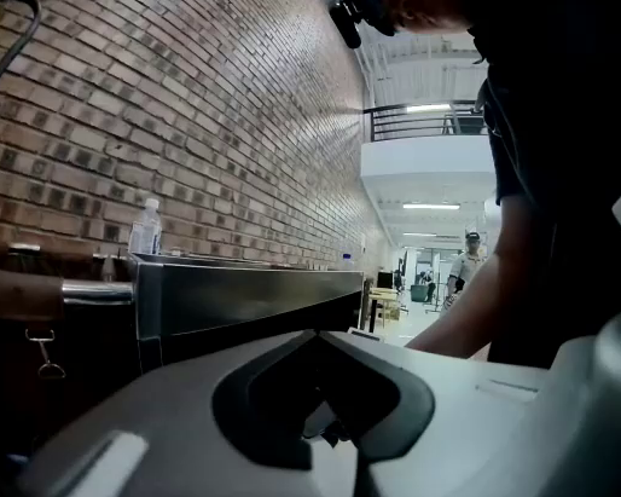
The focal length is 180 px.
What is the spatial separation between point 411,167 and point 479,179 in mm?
1090

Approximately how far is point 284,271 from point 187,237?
19.55 inches

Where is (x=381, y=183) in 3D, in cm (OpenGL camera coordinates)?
(120.9, 112.0, -289.2)

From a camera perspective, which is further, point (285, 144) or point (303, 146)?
point (303, 146)

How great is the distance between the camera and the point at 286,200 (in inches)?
44.44

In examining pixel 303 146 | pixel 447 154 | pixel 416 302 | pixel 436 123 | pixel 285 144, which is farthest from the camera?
pixel 416 302

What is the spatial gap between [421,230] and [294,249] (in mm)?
4539

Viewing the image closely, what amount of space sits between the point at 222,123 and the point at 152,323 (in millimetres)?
840

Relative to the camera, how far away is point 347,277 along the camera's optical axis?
595 mm

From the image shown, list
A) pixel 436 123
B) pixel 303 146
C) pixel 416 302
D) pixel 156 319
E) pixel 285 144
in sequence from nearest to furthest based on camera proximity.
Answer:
pixel 156 319, pixel 285 144, pixel 303 146, pixel 436 123, pixel 416 302

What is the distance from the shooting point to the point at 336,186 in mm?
1876

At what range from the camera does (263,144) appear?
2.962 ft

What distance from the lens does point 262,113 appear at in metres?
0.856

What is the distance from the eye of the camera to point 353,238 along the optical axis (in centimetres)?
255.0

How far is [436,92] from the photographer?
3019mm

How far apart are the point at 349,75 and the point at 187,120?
9.949 feet

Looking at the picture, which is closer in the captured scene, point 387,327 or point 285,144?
point 285,144

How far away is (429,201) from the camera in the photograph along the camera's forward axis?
3.348m

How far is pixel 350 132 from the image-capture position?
2.239m

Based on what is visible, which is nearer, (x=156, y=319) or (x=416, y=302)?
(x=156, y=319)

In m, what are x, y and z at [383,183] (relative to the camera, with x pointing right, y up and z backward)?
(1.250, 1.120, -2.884)

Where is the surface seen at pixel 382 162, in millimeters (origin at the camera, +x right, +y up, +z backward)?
(1127, 1352, -2586)

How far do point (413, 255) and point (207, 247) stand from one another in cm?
554.0
